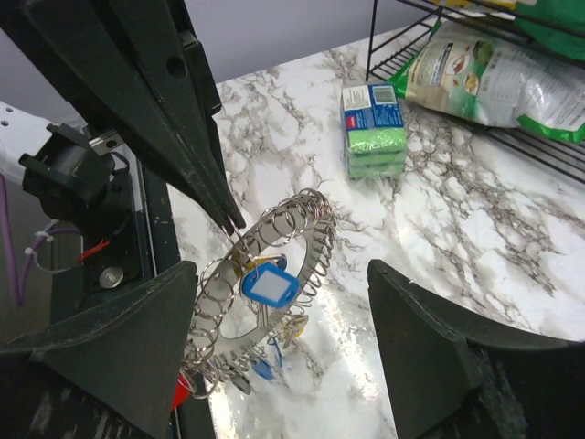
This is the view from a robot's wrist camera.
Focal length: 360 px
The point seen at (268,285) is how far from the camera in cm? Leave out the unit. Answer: 19.8
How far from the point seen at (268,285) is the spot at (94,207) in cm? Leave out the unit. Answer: 32.6
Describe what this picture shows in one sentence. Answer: Black robot grippers are around a metal coil-edged ring with keys and a blue tag hanging from it, above a marble-patterned surface with a wrapped green pack and a black wire rack holding bags.
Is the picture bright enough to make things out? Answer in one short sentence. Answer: Yes, the scene is evenly lit and most things are easy to make out.
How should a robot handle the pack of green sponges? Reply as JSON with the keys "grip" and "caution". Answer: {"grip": "Close the jaws gently on two opposite sides of the pack", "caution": "It is soft, so avoid squeezing it hard or tearing the wrapper"}
